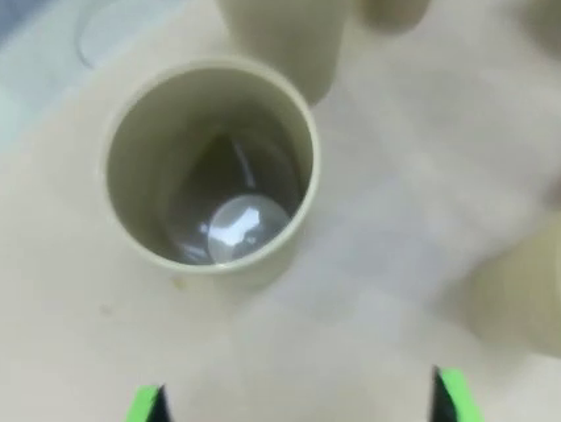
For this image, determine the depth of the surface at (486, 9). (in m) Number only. 0.370
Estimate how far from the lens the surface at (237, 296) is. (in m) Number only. 0.324
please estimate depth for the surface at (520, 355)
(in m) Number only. 0.305
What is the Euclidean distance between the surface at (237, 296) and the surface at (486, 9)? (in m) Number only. 0.321
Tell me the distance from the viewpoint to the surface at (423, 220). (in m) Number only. 0.331
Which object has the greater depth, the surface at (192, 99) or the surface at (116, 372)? surface at (116, 372)
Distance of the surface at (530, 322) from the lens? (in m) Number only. 0.207
